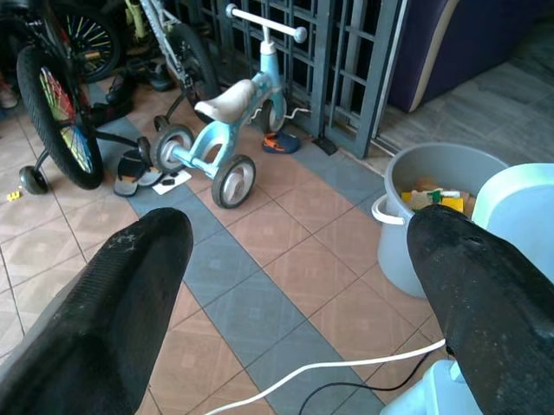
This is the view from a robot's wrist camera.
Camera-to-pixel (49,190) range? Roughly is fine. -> ~120 cm.
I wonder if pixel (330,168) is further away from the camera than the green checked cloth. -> No green checked cloth in view.
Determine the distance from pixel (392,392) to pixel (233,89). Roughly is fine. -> ~94 cm.
